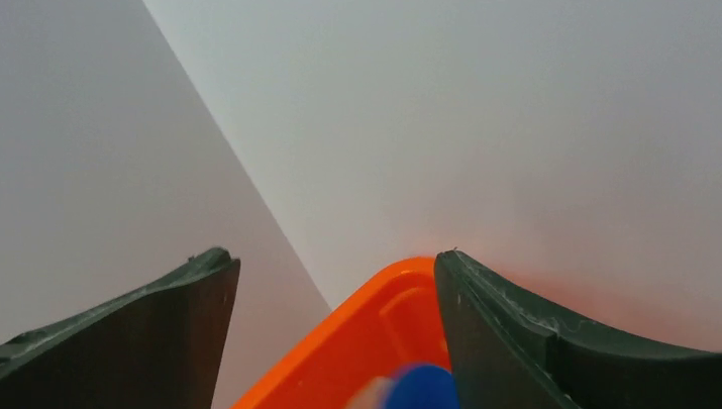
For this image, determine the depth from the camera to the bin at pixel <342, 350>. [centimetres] 37.7
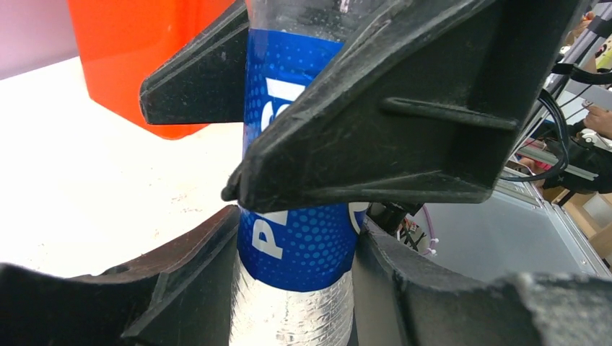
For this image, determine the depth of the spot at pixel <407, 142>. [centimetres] 8.4
